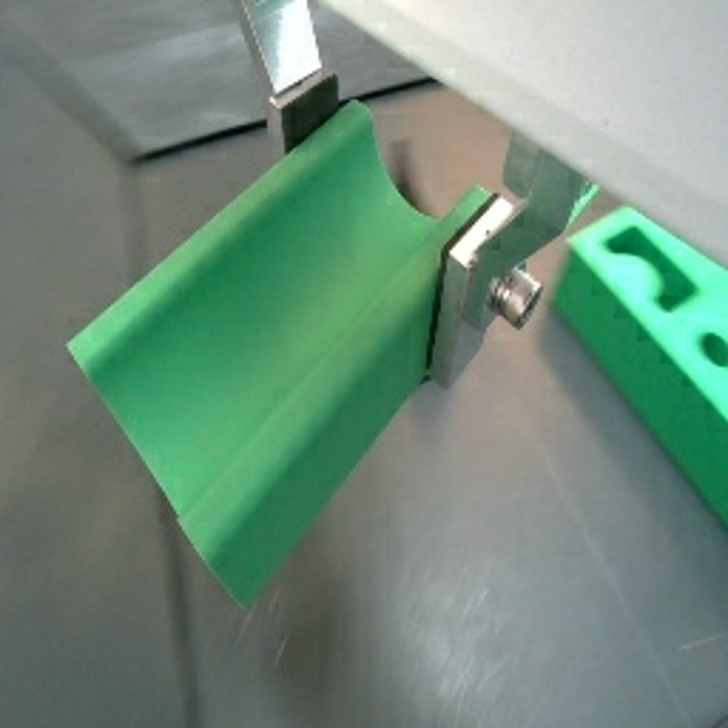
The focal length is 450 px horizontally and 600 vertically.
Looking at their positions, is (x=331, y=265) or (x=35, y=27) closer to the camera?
(x=331, y=265)

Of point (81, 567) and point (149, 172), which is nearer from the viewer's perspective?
point (81, 567)

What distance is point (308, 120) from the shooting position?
15.3cm

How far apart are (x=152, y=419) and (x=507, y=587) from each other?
0.23 metres

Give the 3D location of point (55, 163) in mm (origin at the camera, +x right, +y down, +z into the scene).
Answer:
(-256, -128, 375)

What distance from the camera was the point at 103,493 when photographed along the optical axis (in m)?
0.26

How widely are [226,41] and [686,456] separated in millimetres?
494

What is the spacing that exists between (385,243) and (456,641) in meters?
0.19

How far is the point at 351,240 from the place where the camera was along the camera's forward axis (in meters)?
0.15

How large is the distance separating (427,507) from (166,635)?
6.48 inches

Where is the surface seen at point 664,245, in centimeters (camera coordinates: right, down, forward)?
(23.1, -6.6, 32.9)

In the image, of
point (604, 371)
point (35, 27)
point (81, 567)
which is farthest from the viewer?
point (35, 27)

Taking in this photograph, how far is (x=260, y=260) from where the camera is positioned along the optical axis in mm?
138

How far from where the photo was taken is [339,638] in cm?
25.6

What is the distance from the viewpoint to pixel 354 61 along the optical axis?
0.49m

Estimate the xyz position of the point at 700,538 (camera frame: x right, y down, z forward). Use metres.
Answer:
(0.220, 0.084, 0.280)

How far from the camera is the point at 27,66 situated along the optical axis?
0.42 m

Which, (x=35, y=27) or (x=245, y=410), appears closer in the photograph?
(x=245, y=410)

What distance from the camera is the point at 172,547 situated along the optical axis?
27.9cm

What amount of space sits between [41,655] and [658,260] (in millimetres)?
425

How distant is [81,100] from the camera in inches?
17.18

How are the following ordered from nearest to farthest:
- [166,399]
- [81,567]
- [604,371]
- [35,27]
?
[166,399], [81,567], [604,371], [35,27]

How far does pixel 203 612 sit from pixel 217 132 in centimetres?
36.4
